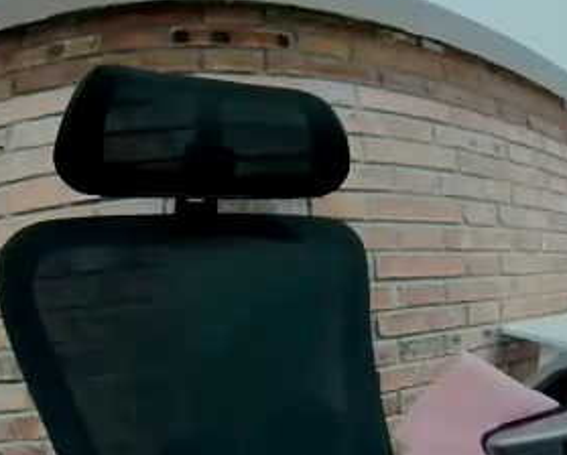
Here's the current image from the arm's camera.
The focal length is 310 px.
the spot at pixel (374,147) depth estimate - 26.2 inches.
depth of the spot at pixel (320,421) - 15.2 inches.
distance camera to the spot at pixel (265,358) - 16.0 inches.
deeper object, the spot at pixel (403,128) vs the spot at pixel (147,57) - The spot at pixel (403,128).
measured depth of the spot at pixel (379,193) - 25.6 inches.
